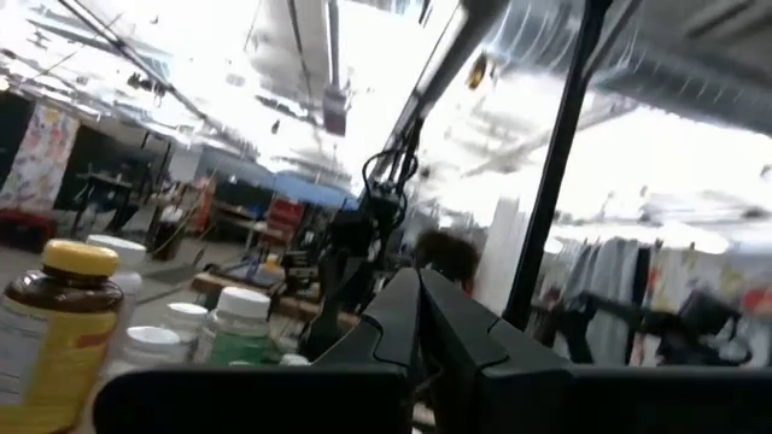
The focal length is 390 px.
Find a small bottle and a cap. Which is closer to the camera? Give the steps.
Small bottle: pixel (234, 341), depth ≈ 38.1 cm
Cap: pixel (79, 258), depth ≈ 28.7 cm
Comparison: 28.7 < 38.1
Answer: cap
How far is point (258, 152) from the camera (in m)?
5.441
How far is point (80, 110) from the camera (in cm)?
509.6
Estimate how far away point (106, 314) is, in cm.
29.9
